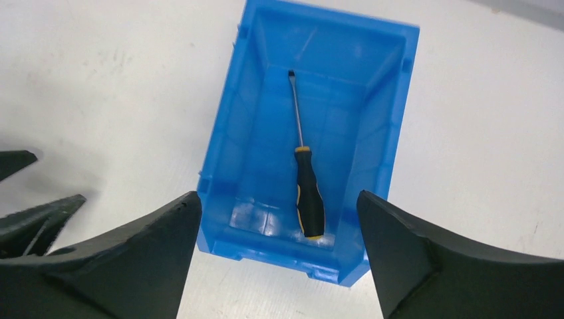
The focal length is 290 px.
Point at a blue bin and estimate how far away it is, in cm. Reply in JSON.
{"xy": [347, 52], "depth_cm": 28.7}
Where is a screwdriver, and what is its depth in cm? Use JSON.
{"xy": [310, 202], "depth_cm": 31.3}
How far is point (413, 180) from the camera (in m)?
0.338
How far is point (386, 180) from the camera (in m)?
0.229
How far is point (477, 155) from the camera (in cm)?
34.0
